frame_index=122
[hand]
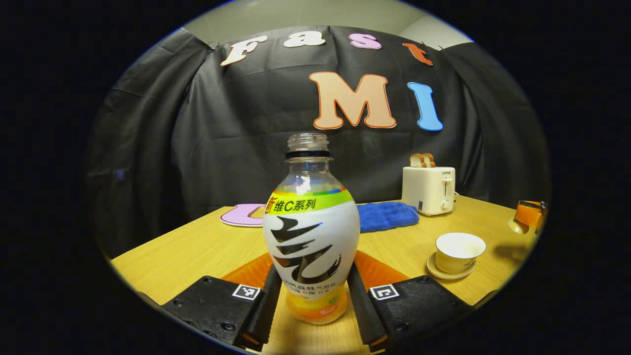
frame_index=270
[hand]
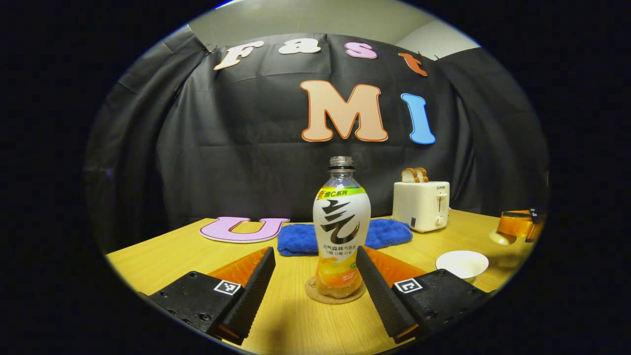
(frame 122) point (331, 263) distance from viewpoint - 84 millimetres
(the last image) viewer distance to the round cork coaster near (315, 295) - 175 millimetres
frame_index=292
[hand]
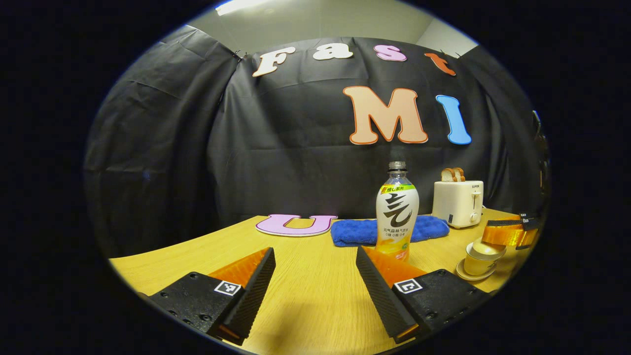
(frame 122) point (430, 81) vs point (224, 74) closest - point (430, 81)
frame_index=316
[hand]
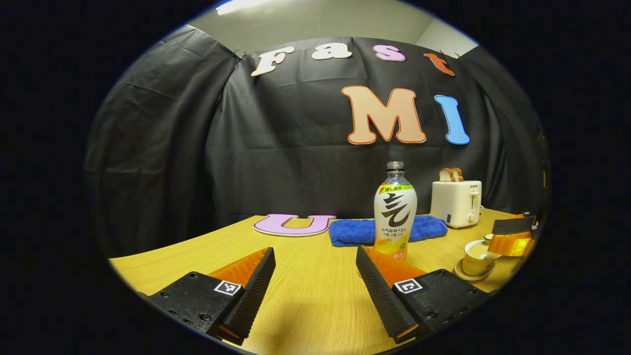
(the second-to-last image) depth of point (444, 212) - 451 millimetres
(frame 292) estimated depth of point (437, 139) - 600 millimetres
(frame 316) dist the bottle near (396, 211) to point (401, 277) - 160 millimetres
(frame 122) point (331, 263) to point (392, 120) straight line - 774 millimetres
